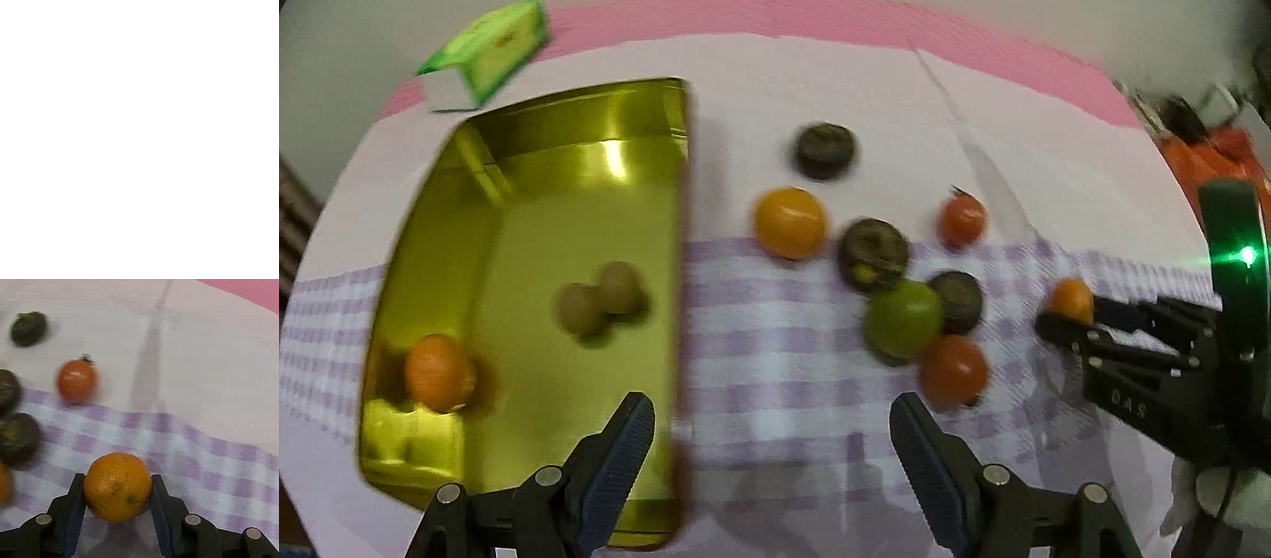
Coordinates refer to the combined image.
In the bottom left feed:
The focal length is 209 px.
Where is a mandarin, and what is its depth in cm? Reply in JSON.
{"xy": [118, 487], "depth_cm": 9.6}
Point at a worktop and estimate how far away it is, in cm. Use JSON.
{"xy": [218, 386], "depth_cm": 16.1}
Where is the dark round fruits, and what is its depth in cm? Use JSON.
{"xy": [16, 437], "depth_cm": 12.4}
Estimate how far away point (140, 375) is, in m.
0.166
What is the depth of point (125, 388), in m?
0.162
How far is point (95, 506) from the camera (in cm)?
10.0
